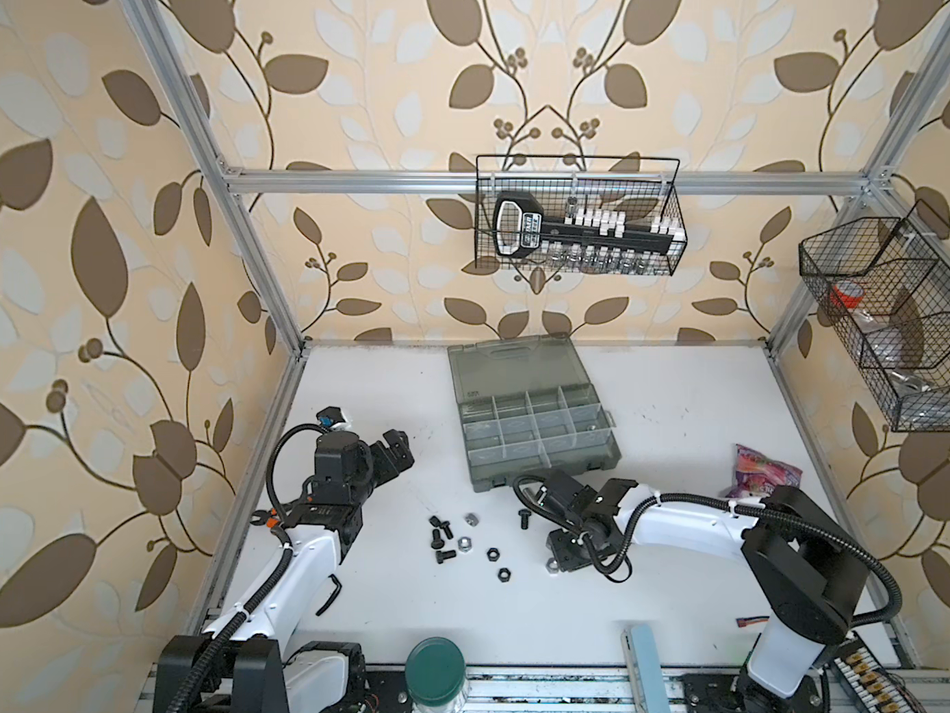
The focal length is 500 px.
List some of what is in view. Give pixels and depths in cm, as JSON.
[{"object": "socket set rail", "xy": [578, 240], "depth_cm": 85.8}, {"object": "green lid glass jar", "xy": [435, 670], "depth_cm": 68.6}]
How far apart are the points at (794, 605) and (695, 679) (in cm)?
38.2
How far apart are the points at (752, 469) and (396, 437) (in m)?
0.67
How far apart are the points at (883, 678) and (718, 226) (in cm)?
82.1
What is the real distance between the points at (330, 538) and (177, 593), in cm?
46.4
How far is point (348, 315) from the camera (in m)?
1.21
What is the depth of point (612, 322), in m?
1.22
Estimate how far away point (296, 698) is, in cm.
52.0
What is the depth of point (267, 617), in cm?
46.2
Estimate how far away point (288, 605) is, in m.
0.49
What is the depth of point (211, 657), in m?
0.41
